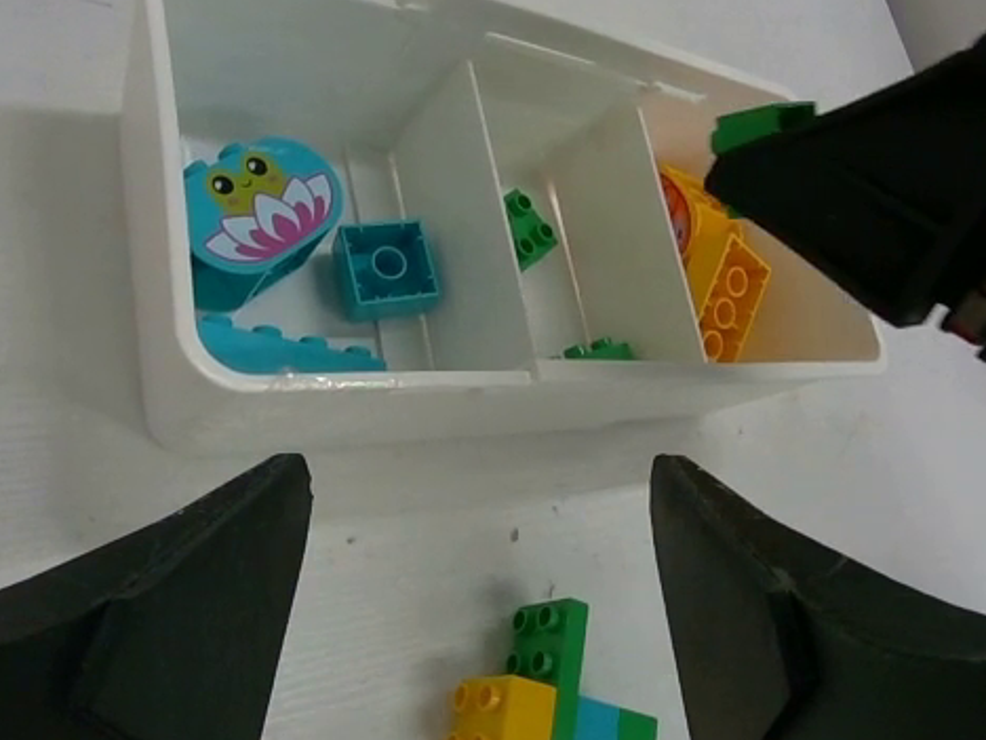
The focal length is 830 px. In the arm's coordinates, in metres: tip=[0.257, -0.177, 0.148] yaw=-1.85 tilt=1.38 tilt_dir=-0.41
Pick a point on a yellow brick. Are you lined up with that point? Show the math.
Yellow brick: pixel (502, 713)
Spot straight below the gripper: (246, 601)
Error right in the picture ≈ 0.079 m
Error up in the picture ≈ -0.032 m
Picture right, in the arm's axes = (cos(yaw), sin(yaw)) = (cos(-1.85), sin(-1.85)) = (-0.276, -0.961)
Picture up, in the arm's axes = (-sin(yaw), cos(yaw)) = (0.961, -0.276)
Move = error right · picture right + error up · picture up = 0.079 · (-0.276, -0.961) + (-0.032) · (0.961, -0.276) = (-0.053, -0.067) m
Target = tip + move = (0.257, -0.177) + (-0.053, -0.067) = (0.204, -0.244) m
Distance to move = √((-0.053)² + (-0.067)²) = 0.085 m
Lined up (within 0.02 m)? 0.085 ≥ 0.02, so no
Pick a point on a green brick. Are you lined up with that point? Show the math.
Green brick: pixel (548, 629)
Spot straight below the gripper: (246, 601)
Error right in the picture ≈ 0.102 m
Error up in the picture ≈ -0.003 m
Picture right, in the arm's axes = (cos(yaw), sin(yaw)) = (cos(-1.85), sin(-1.85)) = (-0.276, -0.961)
Picture up, in the arm's axes = (-sin(yaw), cos(yaw)) = (0.961, -0.276)
Move = error right · picture right + error up · picture up = 0.102 · (-0.276, -0.961) + (-0.003) · (0.961, -0.276) = (-0.031, -0.097) m
Target = tip + move = (0.257, -0.177) + (-0.031, -0.097) = (0.226, -0.274) m
Distance to move = √((-0.031)² + (-0.097)²) = 0.102 m
Lined up (within 0.02 m)? 0.102 ≥ 0.02, so no
